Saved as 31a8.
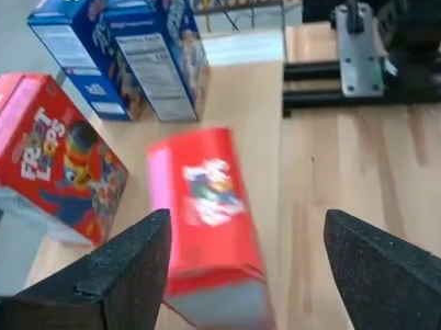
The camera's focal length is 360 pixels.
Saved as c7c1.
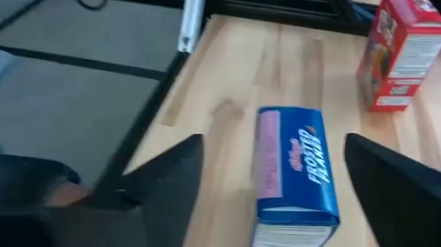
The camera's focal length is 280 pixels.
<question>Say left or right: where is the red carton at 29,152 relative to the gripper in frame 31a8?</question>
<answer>Left.</answer>
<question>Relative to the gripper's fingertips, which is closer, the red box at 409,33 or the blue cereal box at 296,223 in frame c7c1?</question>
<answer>The blue cereal box.</answer>
